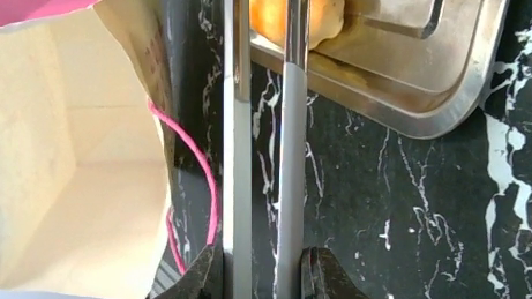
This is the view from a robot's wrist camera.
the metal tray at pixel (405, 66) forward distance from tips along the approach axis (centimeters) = 11.5
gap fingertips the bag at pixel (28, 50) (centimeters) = 28.4
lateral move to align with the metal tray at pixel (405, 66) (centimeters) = 6.2 to the right
